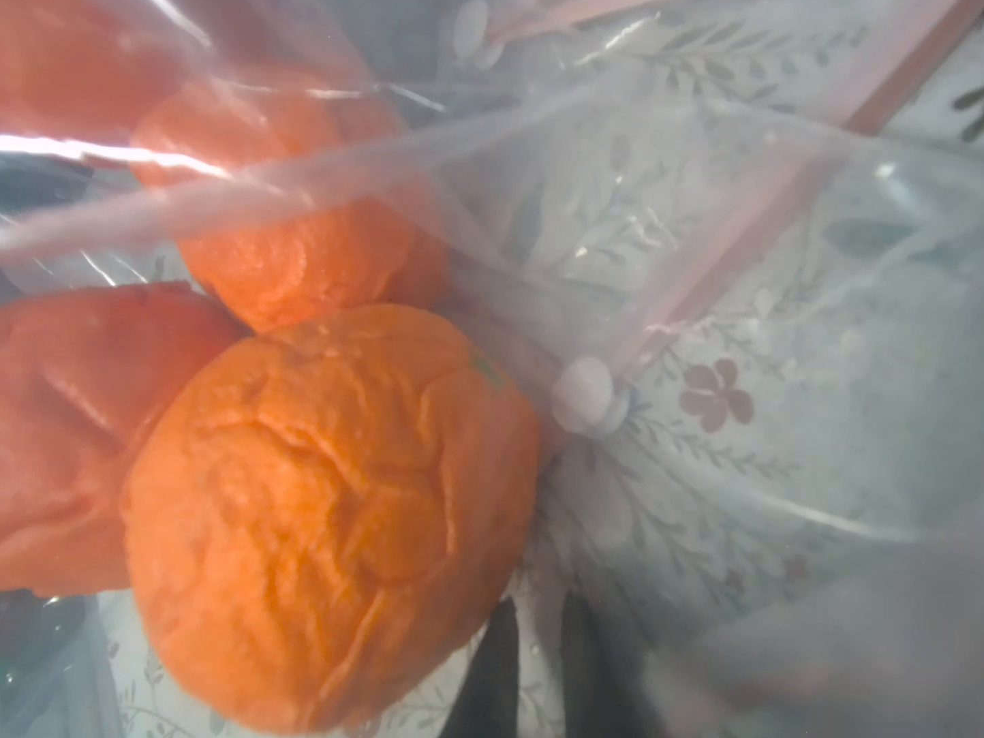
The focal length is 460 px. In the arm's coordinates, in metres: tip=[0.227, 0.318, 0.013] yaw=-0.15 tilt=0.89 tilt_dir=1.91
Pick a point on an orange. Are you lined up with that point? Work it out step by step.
Orange: pixel (328, 499)
Where the gripper would land, going straight down: (549, 627)
Offset right in the picture: about -0.009 m
Offset up in the picture: about 0.023 m
Picture right, in the arm's axes = (cos(yaw), sin(yaw)) = (cos(-0.15), sin(-0.15)) = (0.989, -0.149)
Picture up, in the arm's axes = (-sin(yaw), cos(yaw)) = (0.149, 0.989)
Move = offset right * picture right + offset up * picture up = -0.009 * (0.989, -0.149) + 0.023 * (0.149, 0.989) = (-0.005, 0.024) m
New position = tip + move = (0.227, 0.318) + (-0.005, 0.024) = (0.222, 0.342) m
Length of the move = sqrt((-0.005)^2 + 0.024^2) = 0.025 m
Lined up (within 0.02 m)? 0.025 >= 0.02, so no
